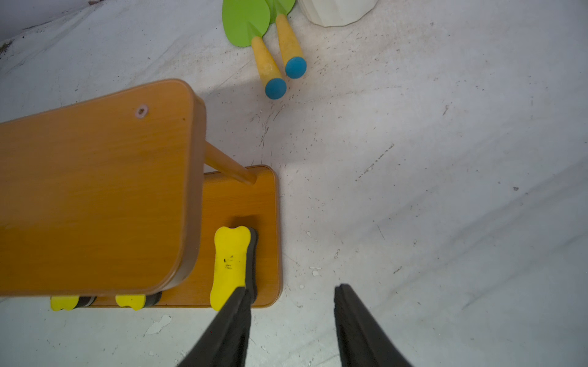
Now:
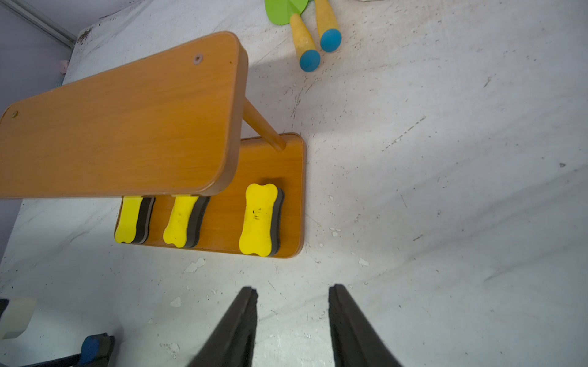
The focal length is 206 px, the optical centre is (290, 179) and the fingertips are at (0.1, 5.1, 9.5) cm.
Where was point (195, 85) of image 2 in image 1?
[139, 145]
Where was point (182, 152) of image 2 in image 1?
[127, 236]
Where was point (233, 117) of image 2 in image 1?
[191, 188]
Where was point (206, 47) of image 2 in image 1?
[152, 97]
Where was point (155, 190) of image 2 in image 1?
[92, 290]
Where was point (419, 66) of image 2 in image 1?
[383, 94]
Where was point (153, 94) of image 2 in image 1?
[84, 154]
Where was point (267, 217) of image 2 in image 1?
[241, 265]
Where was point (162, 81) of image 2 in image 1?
[95, 137]
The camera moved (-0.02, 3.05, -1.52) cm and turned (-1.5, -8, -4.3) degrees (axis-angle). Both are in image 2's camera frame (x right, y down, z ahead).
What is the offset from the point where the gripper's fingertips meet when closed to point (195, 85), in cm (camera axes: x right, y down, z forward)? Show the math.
Same point in image 1: (139, 145)
Lens distortion: small, but non-square pixels can throw off triangulation
Estimated depth ≈ 12.6 cm
Right of the camera ≈ -5.8 cm
Down from the camera ≈ -5.4 cm
From the fingertips = (right, down, depth) - fingertips = (-5.8, -5.4, 12.6) - (0.1, 5.1, 9.5) = (-5.9, -10.5, 3.1) cm
Between the fingers? no
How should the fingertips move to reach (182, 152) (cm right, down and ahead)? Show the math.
Same point in image 1: (127, 236)
Lens distortion: small
Corrected for the turn = (127, 236) rotated by (1.5, 8, 4.3) degrees = (167, 215)
Shift in y = 215 - 152 = 63 px
Pixels from centre = 215 - 179 = 36 px
Depth = (focal length · move down - pixels from centre · move ahead) / shift = (206 · 3.05 - 36 · (-1.52)) / 63 = (628.3 - (-54.72)) / 63 = 683.02 / 63 = 10.8 cm
Right of the camera = (x - centre x) · depth / focal length = (182 - 290) · 10.8 / 206 = -5.7 cm
Down from the camera = (y - centre y) · depth / focal length = (152 - 179) · 10.8 / 206 = -1.4 cm
From the fingertips = (right, down, depth) - fingertips = (-5.7, -1.4, 10.8) - (0.1, 5.1, 9.5) = (-5.8, -6.5, 1.3) cm
Between the fingers? no
